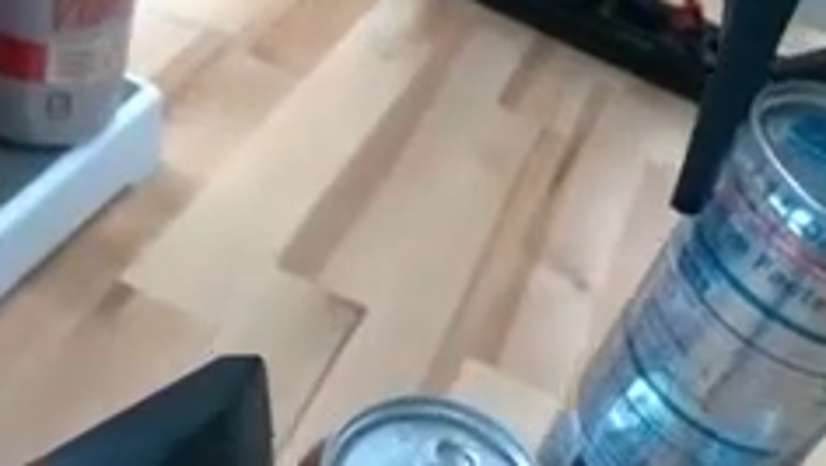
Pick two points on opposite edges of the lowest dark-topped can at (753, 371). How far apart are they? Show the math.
Actual size ≈ 4.8 cm
Edge pixels: (644, 281), (825, 430)
Size in pixels = √((825 - 644)² + (430 - 281)²) = 234 px
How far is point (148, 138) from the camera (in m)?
0.46
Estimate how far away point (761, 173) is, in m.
0.21
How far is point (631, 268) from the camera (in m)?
0.54
